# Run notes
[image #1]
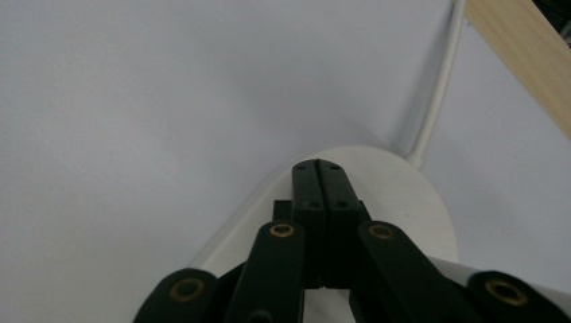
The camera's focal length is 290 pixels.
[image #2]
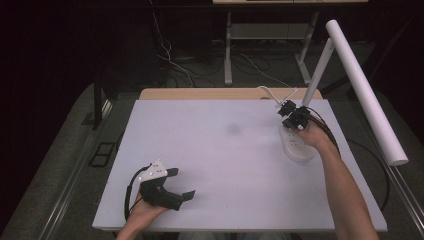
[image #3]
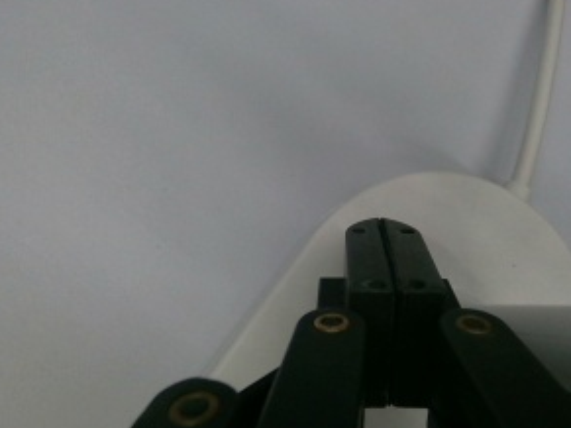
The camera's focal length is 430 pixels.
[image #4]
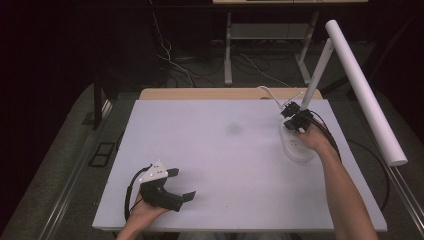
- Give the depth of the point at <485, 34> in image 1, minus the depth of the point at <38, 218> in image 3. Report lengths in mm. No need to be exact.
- 60 millimetres
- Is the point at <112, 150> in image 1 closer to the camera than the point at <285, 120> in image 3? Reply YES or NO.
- YES
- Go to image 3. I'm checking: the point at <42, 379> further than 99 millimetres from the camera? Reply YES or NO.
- YES
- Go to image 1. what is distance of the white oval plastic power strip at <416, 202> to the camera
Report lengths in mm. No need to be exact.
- 142 millimetres
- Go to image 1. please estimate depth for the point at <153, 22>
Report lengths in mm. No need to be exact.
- 139 millimetres
